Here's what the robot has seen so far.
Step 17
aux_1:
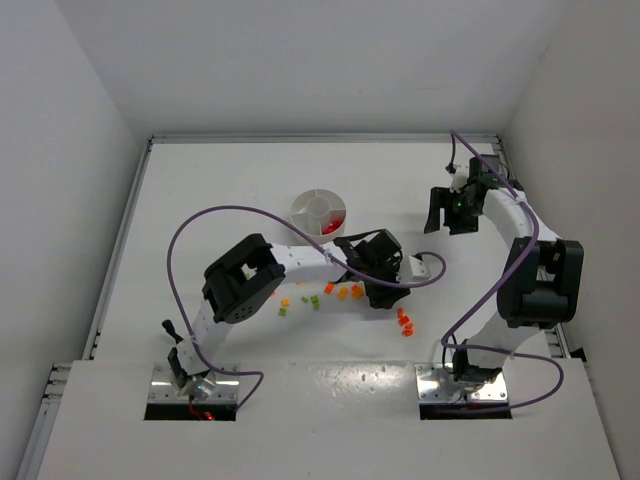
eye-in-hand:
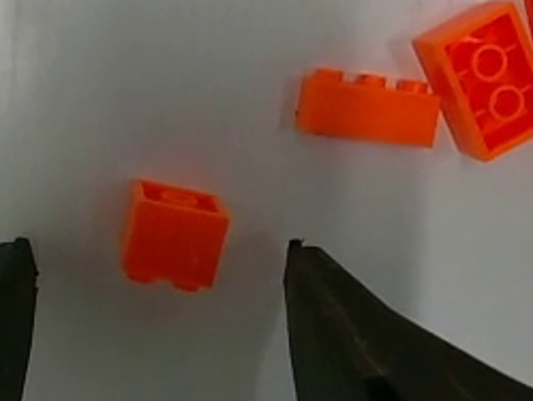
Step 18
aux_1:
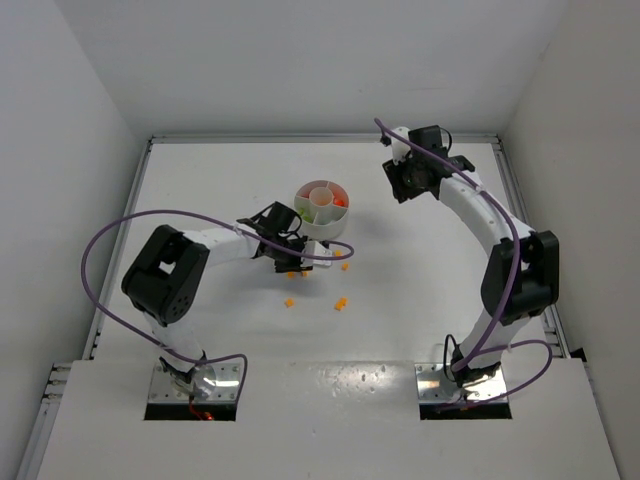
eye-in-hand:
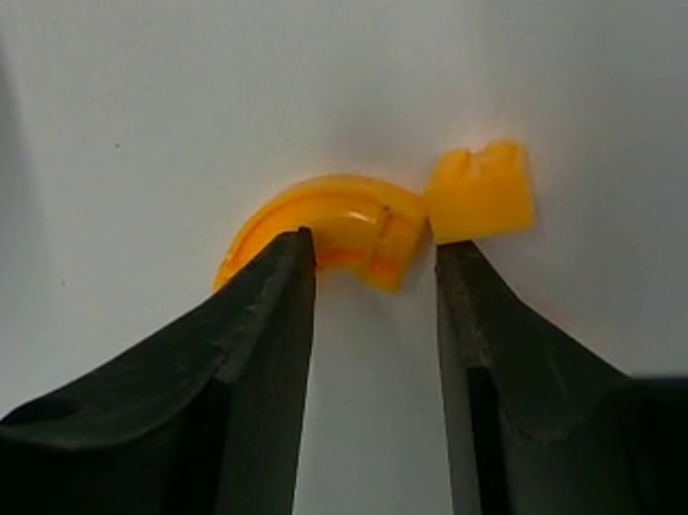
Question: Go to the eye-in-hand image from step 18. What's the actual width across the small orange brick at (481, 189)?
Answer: 1.8 centimetres

